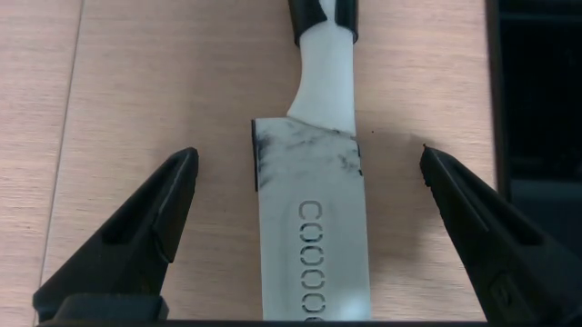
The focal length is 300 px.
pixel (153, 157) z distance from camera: 0.144 m
